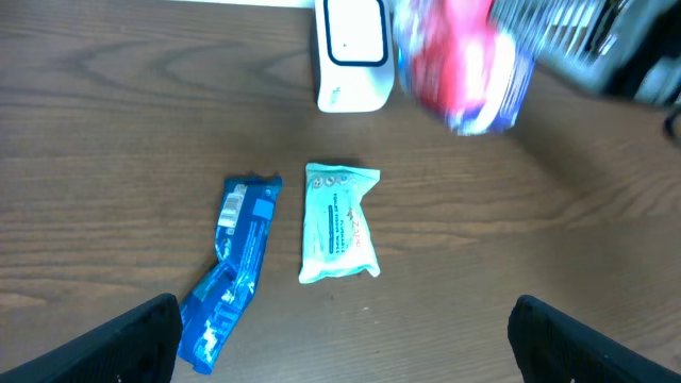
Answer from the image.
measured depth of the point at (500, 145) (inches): 19.0
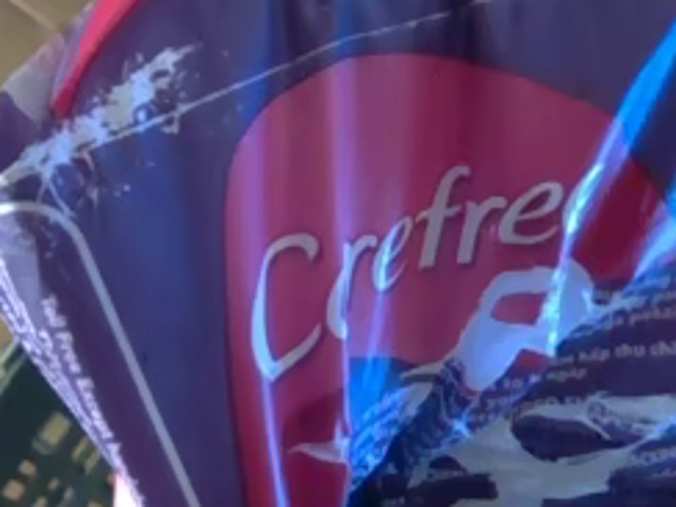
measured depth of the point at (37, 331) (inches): 2.7
